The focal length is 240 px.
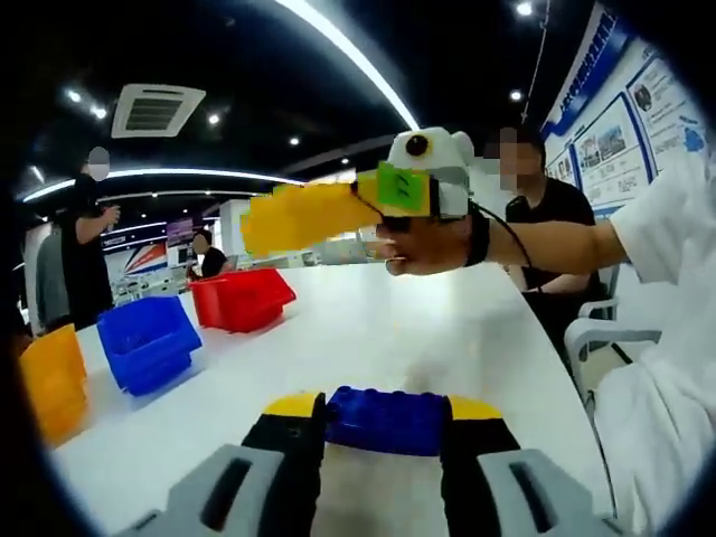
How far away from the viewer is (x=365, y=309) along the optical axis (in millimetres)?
371

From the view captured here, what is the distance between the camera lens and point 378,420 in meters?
0.108

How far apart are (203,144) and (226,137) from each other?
1.338 feet

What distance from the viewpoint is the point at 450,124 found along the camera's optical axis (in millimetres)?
3052

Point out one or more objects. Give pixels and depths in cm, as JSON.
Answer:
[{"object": "blue block", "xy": [386, 418], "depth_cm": 10.8}]

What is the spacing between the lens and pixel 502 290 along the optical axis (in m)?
0.407

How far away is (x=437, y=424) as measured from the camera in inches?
3.96

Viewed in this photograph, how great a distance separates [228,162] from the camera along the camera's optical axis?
325.0 centimetres

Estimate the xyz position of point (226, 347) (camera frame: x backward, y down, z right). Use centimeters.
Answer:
(-24.8, 7.6, -18.5)

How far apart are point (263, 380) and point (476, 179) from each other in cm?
452.6

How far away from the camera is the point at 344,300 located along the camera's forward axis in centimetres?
43.5

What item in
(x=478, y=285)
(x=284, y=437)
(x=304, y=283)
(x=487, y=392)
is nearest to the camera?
(x=284, y=437)

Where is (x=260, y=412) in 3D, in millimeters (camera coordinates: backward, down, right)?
(-139, 91, -83)

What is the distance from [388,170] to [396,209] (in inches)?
0.83

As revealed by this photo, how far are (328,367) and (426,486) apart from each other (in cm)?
14.2

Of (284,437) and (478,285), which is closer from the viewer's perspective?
(284,437)

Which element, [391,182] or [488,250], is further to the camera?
[488,250]

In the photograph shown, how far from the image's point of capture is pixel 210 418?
0.122 m
